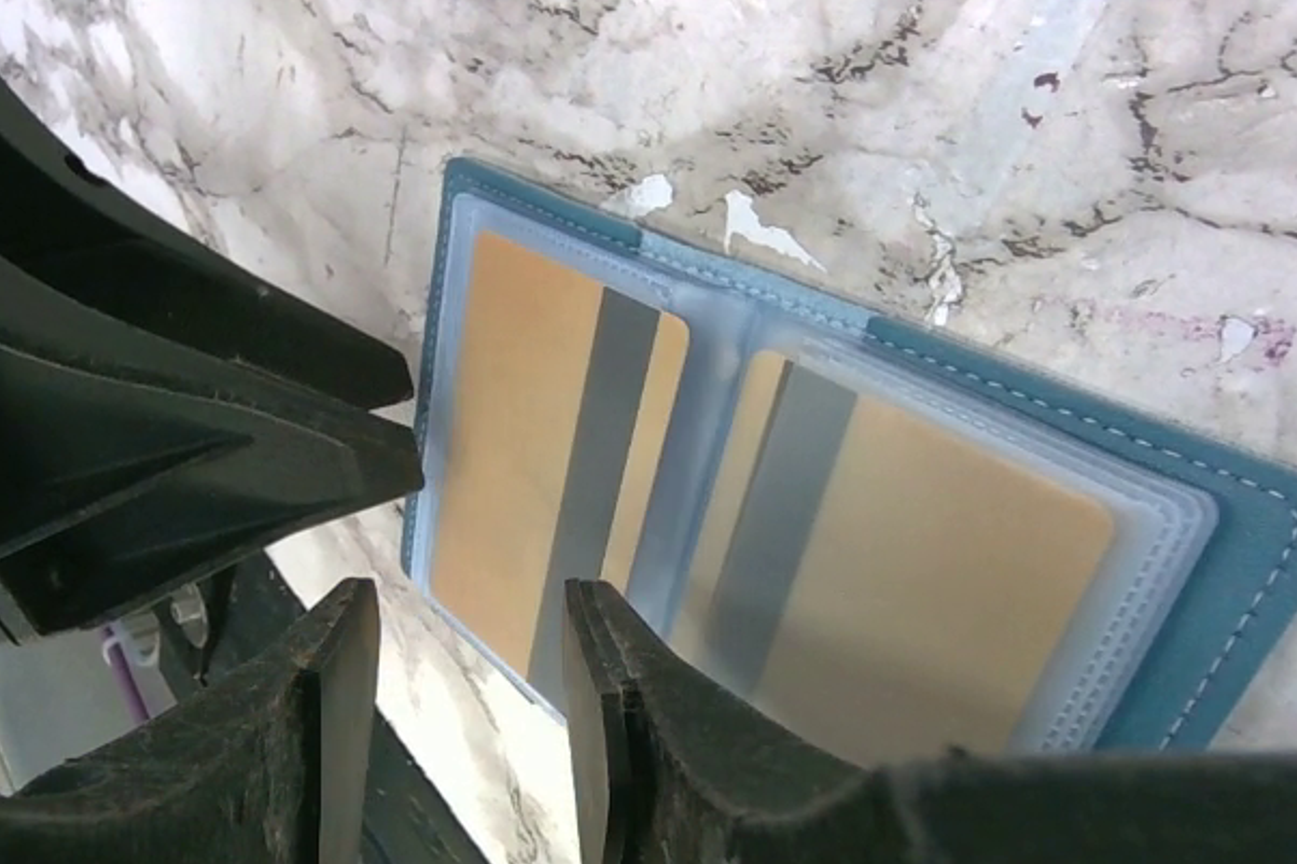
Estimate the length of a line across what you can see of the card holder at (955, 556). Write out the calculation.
Actual span ≈ 14.8 cm
Edge pixels: (421, 399), (1236, 700)
Apparent span = √((1236 - 421)² + (700 - 399)²) = 869 px
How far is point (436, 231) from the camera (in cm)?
20.5
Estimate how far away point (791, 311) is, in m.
0.140
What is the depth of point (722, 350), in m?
0.147
